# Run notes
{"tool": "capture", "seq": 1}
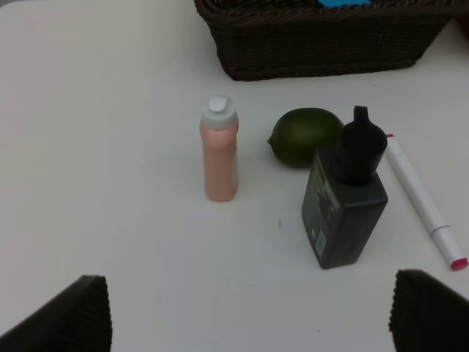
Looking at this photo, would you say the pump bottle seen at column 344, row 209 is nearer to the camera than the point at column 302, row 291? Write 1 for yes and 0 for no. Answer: 1
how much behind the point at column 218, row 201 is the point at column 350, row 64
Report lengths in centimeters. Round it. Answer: 10 centimeters
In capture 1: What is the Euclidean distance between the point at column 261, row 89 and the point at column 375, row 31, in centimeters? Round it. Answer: 14 centimeters
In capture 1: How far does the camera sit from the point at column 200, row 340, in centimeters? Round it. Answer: 36 centimeters
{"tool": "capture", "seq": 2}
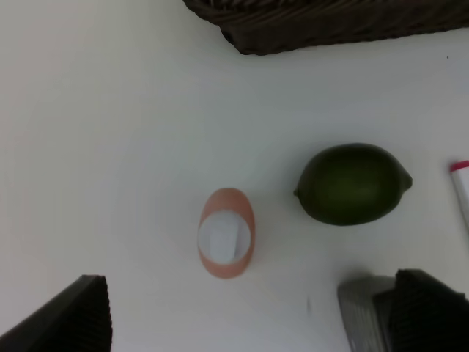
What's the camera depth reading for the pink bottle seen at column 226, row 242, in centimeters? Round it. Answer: 22 centimeters
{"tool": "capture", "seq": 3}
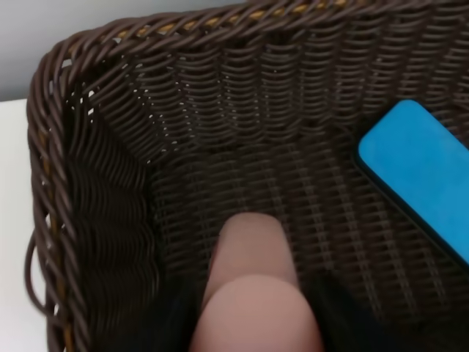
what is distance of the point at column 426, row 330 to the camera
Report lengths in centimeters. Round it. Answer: 25 centimeters
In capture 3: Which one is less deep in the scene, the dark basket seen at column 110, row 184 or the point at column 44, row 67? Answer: the point at column 44, row 67
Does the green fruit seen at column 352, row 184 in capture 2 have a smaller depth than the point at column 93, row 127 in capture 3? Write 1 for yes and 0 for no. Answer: 0
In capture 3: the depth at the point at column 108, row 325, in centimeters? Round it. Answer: 19 centimeters
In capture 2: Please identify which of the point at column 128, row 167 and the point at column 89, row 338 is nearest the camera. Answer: the point at column 89, row 338
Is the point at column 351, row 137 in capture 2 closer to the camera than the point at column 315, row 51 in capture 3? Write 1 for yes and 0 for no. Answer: 0
